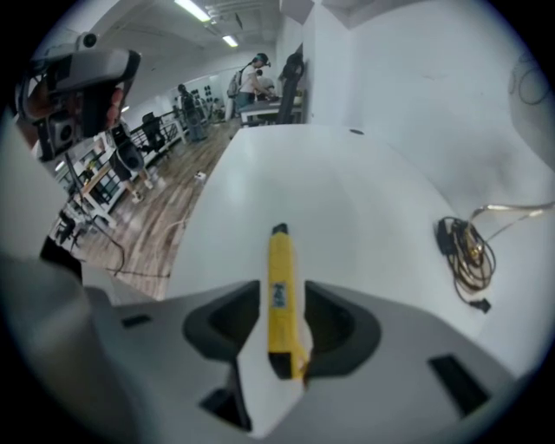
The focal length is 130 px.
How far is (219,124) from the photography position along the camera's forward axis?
4506 millimetres

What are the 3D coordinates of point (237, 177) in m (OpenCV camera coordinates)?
(-0.094, -0.088, 0.261)

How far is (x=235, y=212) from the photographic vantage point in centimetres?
19.9

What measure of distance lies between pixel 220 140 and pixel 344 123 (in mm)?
3255

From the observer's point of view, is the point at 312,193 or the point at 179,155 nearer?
the point at 312,193

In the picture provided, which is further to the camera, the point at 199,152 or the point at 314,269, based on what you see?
the point at 199,152

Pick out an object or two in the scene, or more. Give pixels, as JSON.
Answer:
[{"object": "coiled cable", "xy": [464, 251]}, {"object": "yellow utility knife", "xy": [282, 295]}]

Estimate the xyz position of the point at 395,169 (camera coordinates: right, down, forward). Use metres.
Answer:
(0.320, -0.138, 0.282)

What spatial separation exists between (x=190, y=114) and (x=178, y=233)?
12.392ft

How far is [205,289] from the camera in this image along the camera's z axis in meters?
0.128

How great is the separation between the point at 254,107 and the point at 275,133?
1.331 m

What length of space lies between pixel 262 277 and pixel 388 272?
15.6cm

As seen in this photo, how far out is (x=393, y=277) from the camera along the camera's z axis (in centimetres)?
12.6

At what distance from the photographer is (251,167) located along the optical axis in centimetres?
28.3

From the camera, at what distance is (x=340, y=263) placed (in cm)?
14.4

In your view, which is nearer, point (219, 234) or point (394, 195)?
point (219, 234)

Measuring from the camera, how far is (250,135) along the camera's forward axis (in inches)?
17.49

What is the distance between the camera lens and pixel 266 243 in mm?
165
